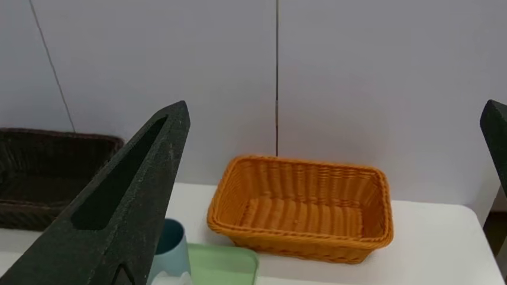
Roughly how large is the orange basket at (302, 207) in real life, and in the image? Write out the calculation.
Physical size ≈ 29.6 cm
Edges: (212, 200), (392, 218)
Size in the image = √((392 − 212)² + (218 − 200)²) = 181 px
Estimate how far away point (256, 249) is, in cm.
64.7
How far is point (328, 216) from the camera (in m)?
0.72
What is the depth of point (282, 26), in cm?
59.5
